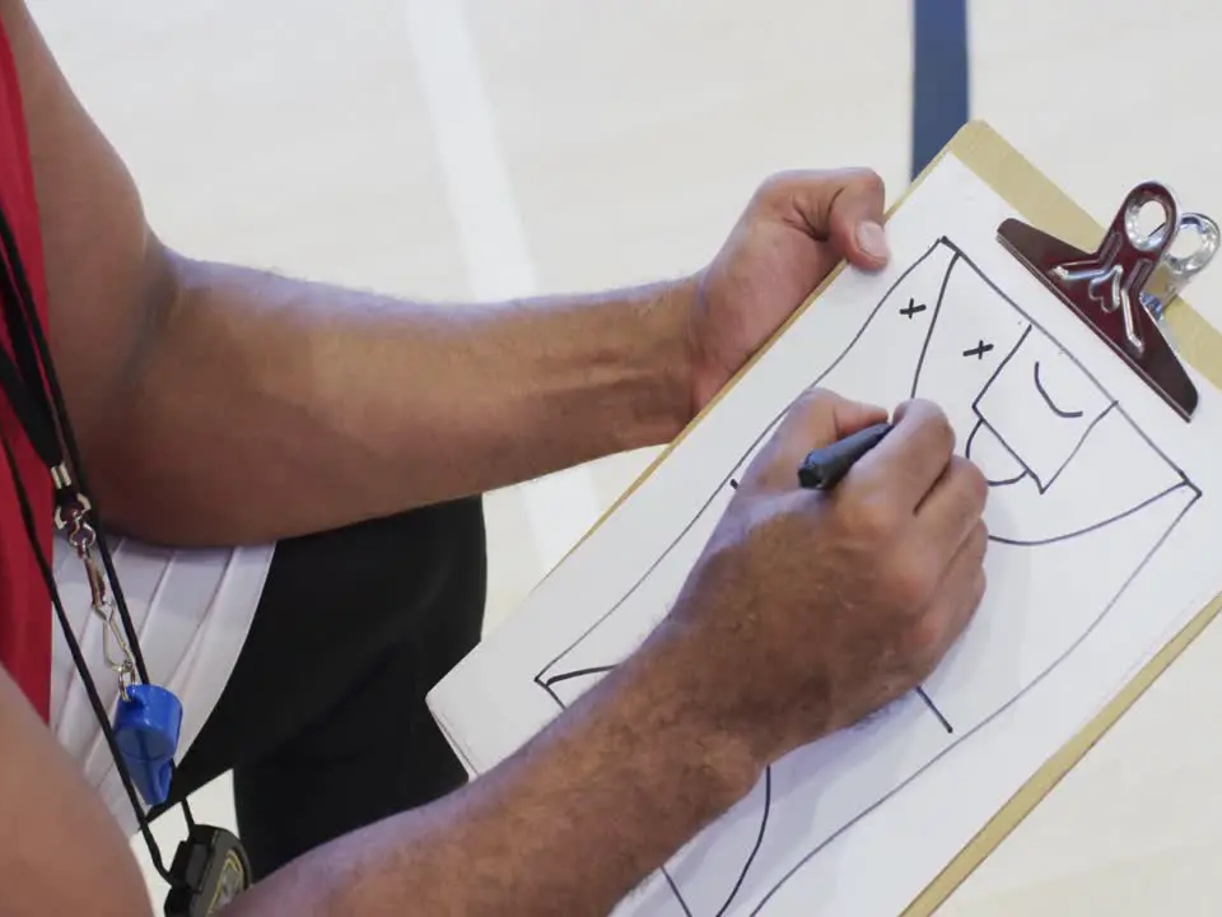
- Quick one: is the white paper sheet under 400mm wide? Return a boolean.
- true
